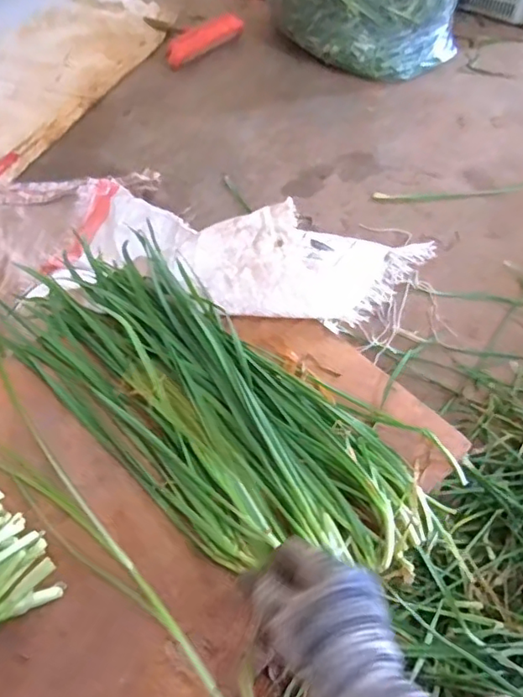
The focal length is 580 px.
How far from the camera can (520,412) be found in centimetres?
95.7

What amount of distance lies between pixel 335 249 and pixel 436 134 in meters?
0.92

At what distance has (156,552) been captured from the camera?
0.49m

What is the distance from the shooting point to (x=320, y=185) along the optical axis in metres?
1.34

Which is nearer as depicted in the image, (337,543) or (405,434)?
(337,543)

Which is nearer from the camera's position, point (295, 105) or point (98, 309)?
point (98, 309)

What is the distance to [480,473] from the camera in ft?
2.87

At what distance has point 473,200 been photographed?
4.347 feet

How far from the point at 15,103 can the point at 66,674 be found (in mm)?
1515

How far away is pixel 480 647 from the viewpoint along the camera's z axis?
0.72 metres

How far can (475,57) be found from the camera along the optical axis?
1.73 m

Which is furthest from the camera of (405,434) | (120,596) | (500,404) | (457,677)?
(500,404)

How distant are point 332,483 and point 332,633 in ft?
0.60

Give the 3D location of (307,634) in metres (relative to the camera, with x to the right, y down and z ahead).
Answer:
(0.028, 0.171, 0.335)

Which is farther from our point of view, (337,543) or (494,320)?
(494,320)

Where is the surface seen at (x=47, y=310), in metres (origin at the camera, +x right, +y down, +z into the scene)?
(-0.239, -0.040, 0.661)

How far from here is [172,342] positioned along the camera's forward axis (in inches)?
23.56

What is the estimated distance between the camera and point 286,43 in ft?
5.79

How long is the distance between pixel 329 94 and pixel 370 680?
1552 mm

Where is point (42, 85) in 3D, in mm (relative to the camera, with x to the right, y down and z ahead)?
(-575, -688, 1596)

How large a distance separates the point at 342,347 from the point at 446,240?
0.73m

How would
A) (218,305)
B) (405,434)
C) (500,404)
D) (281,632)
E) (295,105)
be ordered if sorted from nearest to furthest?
(281,632), (405,434), (218,305), (500,404), (295,105)

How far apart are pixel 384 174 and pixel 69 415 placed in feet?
3.39
